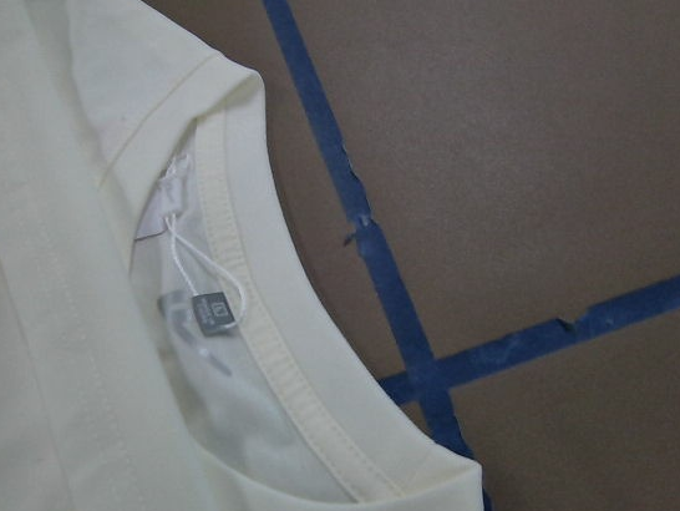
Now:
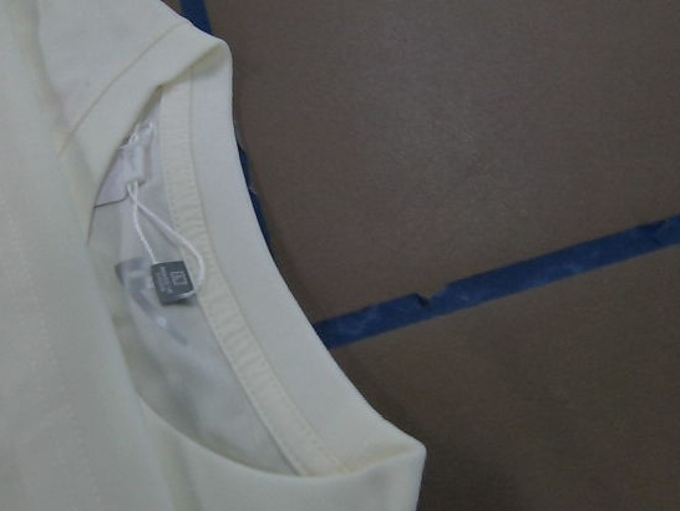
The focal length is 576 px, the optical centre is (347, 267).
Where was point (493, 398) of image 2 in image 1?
[653, 425]
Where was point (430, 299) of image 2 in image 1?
[573, 324]
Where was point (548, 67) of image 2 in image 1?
[668, 75]
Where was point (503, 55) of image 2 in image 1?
[619, 63]
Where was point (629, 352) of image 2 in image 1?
out of view
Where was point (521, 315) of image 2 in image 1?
[671, 337]
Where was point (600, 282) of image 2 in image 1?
out of view
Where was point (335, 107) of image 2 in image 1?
[450, 124]
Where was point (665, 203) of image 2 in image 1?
out of view
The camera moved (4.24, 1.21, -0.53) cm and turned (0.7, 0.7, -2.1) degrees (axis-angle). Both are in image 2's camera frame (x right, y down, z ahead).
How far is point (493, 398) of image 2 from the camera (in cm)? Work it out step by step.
Same point in image 1: (653, 425)
Lens distortion: small
Corrected for the turn = (653, 425) rotated by (-0.7, -0.7, 2.1) degrees = (639, 443)
Parallax in x = 639 - 493 = 146 px
Pixels from centre = 639 - 347 = 292 px
Depth = (focal length * move right - pixels from centre * move ahead) / parallax = (576 * 4.24 - 292 * (-0.53)) / 146 = (2442.24 - (-154.76)) / 146 = 2597 / 146 = 17.8 cm
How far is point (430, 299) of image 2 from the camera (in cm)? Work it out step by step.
Same point in image 1: (573, 324)
Lens distortion: small
Corrected for the turn = (573, 324) rotated by (-0.7, -0.7, 2.1) degrees = (563, 339)
Parallax in x = 563 - 430 = 133 px
Pixels from centre = 563 - 347 = 216 px
Depth = (focal length * move right - pixels from centre * move ahead) / parallax = (576 * 4.24 - 216 * (-0.53)) / 133 = (2442.24 - (-114.48)) / 133 = 2556.72 / 133 = 19.2 cm
